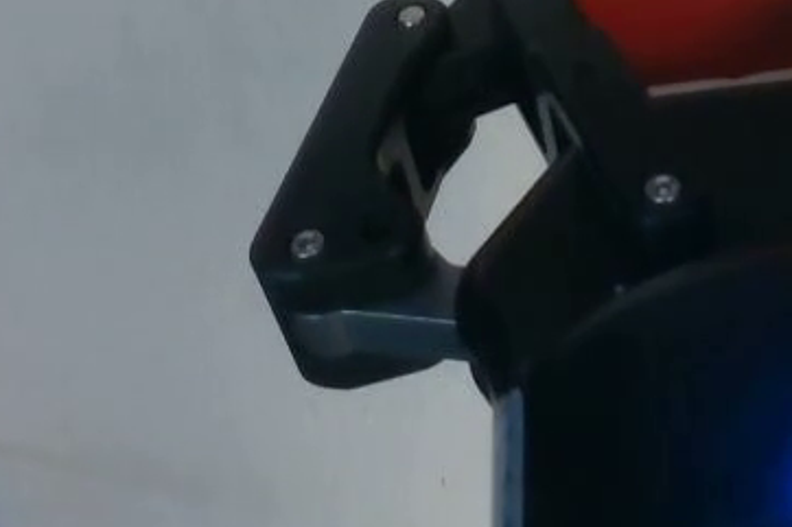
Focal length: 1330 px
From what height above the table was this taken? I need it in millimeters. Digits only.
442

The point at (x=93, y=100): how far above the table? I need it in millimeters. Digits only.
0

